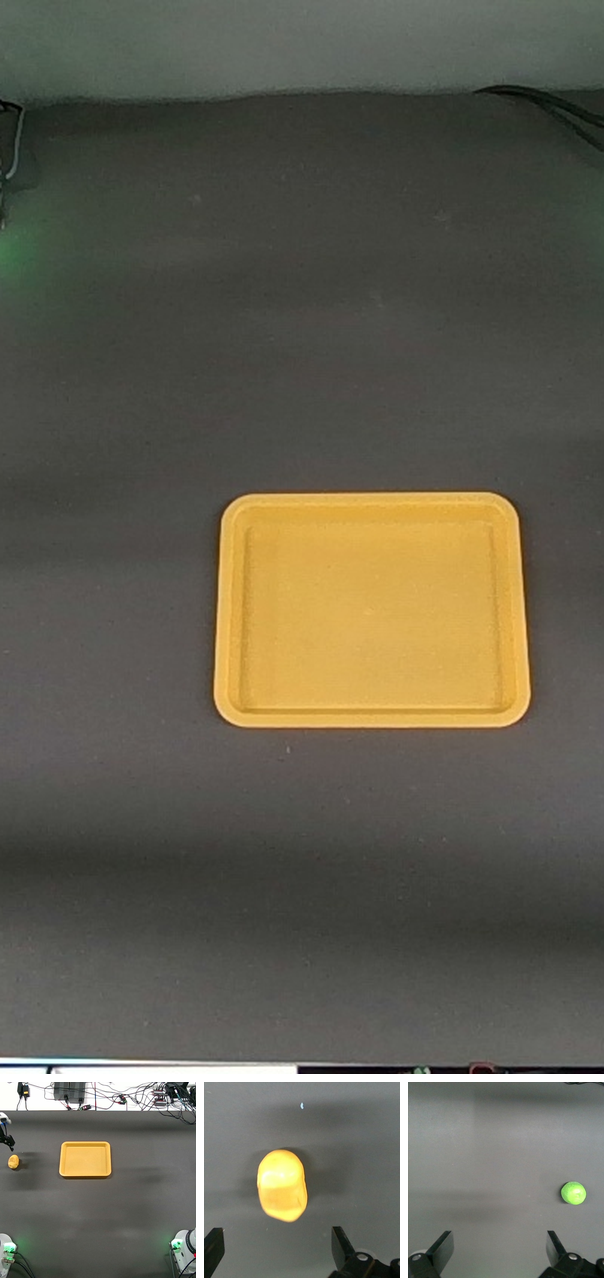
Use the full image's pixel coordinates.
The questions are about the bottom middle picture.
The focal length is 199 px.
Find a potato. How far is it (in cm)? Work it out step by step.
Pixel: (281, 1185)
Opposite edges: (276, 1150), (286, 1222)
Size in the image = √((286 − 276)² + (1222 − 1150)²) = 73 px
Actual size ≈ 8.2 cm
Depth = focal length × actual size / size in the image = 199 × 8.2 / 73 = 22.4 cm
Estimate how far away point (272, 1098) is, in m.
0.231
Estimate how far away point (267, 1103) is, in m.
0.234
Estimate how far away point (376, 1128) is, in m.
0.251
